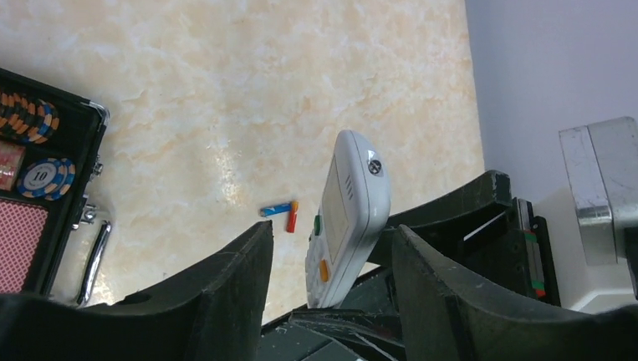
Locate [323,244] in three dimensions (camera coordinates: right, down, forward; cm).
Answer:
(0.2, 3.3, 18.3)

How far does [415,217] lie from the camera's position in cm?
20.3

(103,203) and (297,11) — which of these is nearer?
(103,203)

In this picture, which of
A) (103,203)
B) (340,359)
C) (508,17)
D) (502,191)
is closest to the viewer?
(502,191)

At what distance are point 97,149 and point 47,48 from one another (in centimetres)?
11.0

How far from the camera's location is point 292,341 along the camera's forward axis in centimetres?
49.9

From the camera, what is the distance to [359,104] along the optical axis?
1.863 ft

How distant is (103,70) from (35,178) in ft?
0.411

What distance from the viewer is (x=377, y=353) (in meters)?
0.205

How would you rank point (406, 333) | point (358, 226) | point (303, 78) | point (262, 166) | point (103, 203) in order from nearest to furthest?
point (406, 333)
point (358, 226)
point (103, 203)
point (262, 166)
point (303, 78)

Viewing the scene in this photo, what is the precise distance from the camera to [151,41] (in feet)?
1.310

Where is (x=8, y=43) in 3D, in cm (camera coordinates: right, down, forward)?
(-27.9, -12.3, 33.2)

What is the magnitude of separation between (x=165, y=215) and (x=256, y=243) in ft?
1.073

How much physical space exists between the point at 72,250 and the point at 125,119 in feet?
0.462

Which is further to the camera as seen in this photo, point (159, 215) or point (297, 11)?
point (297, 11)

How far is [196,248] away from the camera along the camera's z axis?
1.404 feet

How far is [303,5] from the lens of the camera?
0.508 meters

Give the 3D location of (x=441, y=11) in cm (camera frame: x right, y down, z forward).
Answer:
(23.4, -32.2, 68.3)

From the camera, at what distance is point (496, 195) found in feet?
0.561

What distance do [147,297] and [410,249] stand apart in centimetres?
7.6

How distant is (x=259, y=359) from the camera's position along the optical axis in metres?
0.470

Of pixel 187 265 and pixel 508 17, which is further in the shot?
pixel 508 17

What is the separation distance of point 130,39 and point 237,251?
36.9 centimetres
